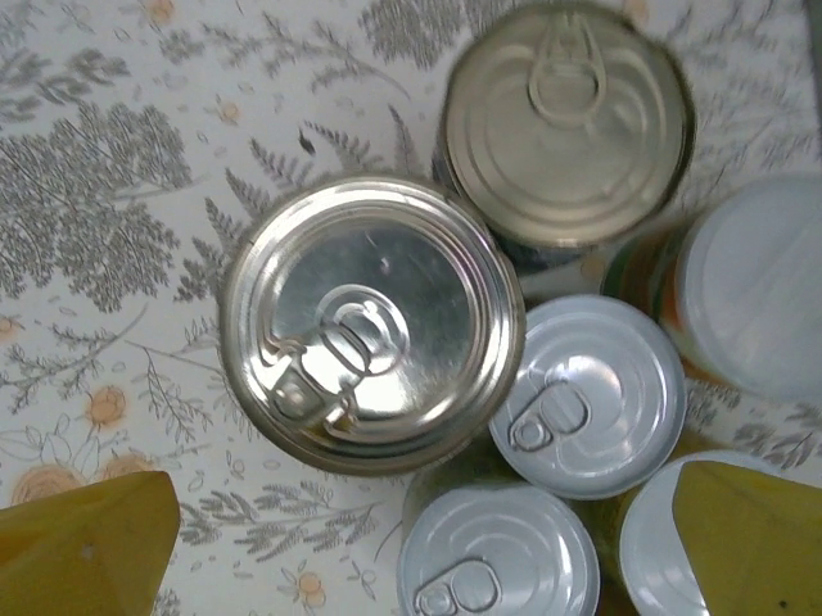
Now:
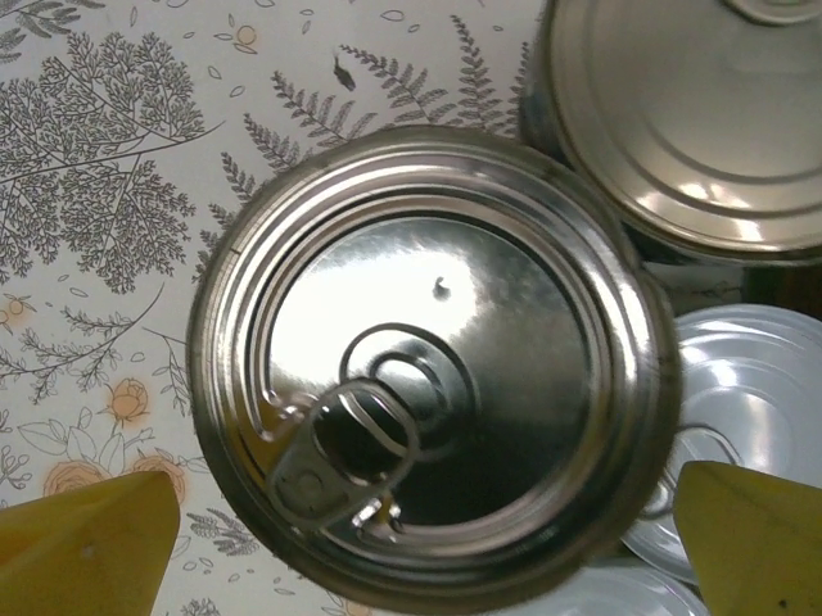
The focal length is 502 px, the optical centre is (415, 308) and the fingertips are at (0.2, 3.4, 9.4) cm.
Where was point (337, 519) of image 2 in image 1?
[316, 419]
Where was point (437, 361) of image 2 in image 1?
[380, 311]
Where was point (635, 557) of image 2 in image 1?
[521, 479]
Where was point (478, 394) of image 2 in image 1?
[407, 331]
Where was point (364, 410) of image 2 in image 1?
[334, 343]
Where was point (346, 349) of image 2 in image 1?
[321, 304]
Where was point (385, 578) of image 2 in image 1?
[347, 461]
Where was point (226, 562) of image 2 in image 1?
[190, 552]
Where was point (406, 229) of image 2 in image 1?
[361, 228]
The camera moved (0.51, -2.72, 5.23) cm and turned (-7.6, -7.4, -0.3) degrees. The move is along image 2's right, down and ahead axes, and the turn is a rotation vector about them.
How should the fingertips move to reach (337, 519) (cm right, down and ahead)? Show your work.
Same point in image 1: (316, 419)
Lens distortion: small
Without the rotation = (316, 419) rotated by (7.6, 7.4, 0.3) degrees = (383, 349)
Shift in y = 349 − 519 = -170 px
Pixels from centre = 349 − 308 = 41 px
Depth = (focal length × move down − pixels from centre × move ahead) / shift = (502 × (-2.72) − 41 × 5.23) / (-170) = (-1365.44 − 214.43) / (-170) = -1579.87 / (-170) = 9.3 cm
Right of the camera = (x − centre x) × depth / focal length = (337 − 415) × 9.3 / 502 = -1.4 cm
Down from the camera = (y − centre y) × depth / focal length = (519 − 308) × 9.3 / 502 = 3.9 cm
From the fingertips = (right, down, depth) − fingertips = (-1.4, 3.9, 9.3) − (0.2, 3.4, 9.4) = (-1.6, 0.5, -0.1) cm
Would the fingertips close on that exact spot? yes
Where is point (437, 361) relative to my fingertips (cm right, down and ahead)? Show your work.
Same point in image 1: (380, 311)
Lens distortion: small
Without the rotation = (380, 311) rotated by (7.6, 7.4, 0.3) degrees = (445, 244)
Shift in y = 244 − 361 = -117 px
Pixels from centre = 244 − 308 = -64 px
Depth = (focal length × move down − pixels from centre × move ahead) / shift = (502 × (-2.72) − (-64) × 5.23) / (-117) = (-1365.44 − (-334.72)) / (-117) = -1030.72 / (-117) = 8.8 cm
Right of the camera = (x − centre x) × depth / focal length = (437 − 415) × 8.8 / 502 = 0.4 cm
Down from the camera = (y − centre y) × depth / focal length = (361 − 308) × 8.8 / 502 = 0.9 cm
From the fingertips = (right, down, depth) − fingertips = (0.4, 0.9, 8.8) − (0.2, 3.4, 9.4) = (0.2, -2.5, -0.6) cm
Would the fingertips close on that exact spot? no
